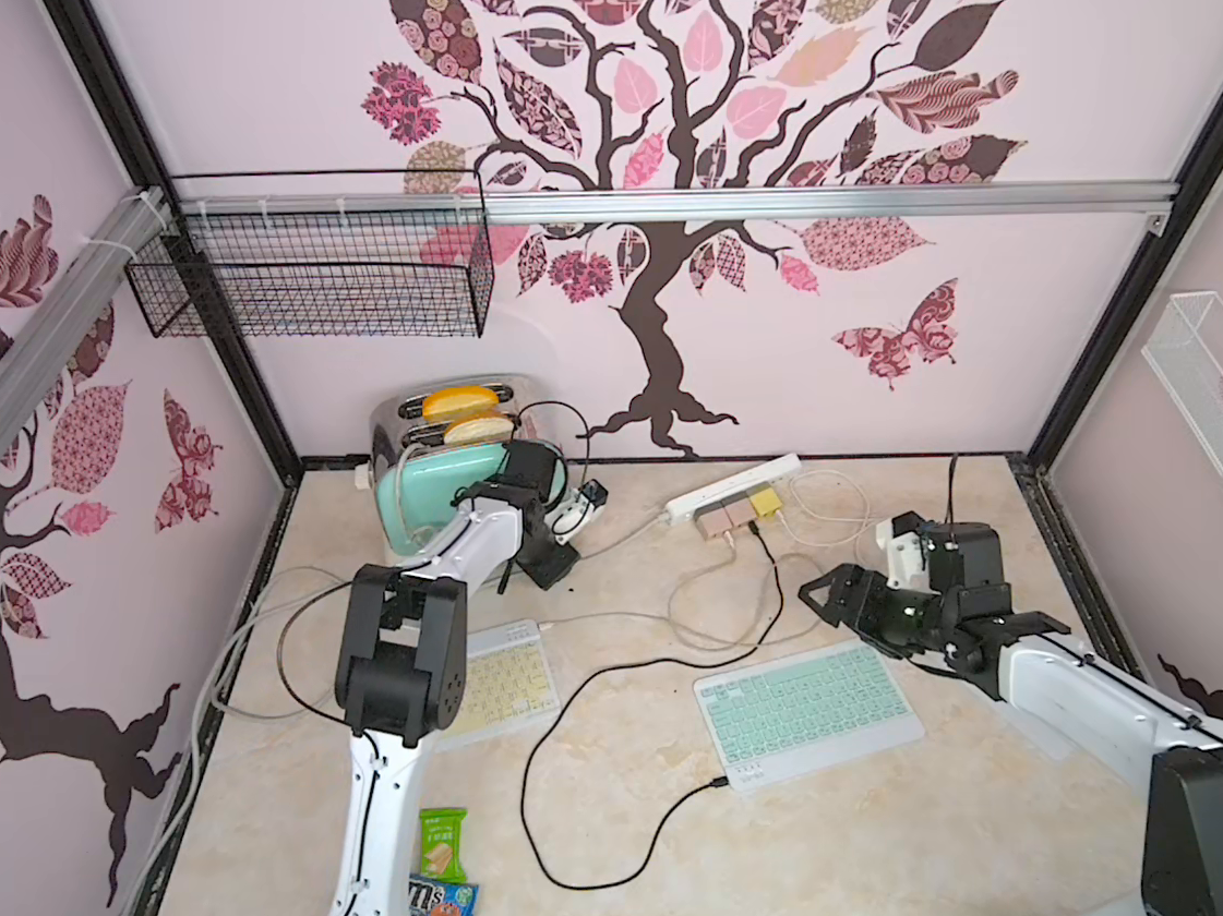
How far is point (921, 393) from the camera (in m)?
1.183
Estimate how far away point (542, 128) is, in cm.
89.5
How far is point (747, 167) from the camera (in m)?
0.930
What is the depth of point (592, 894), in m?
0.832
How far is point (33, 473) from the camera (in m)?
0.749
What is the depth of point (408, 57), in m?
0.833
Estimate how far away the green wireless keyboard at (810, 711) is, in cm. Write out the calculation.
Physical size ≈ 14.5 cm
Endpoints: (794, 654), (825, 768)
Apparent size = sqrt((825 - 794)^2 + (768 - 654)^2) = 118 px
Focal length ≈ 790 px
Distance from the camera = focal length * physical size / apparent size = 790 * 14.5 / 118 = 97.1 cm
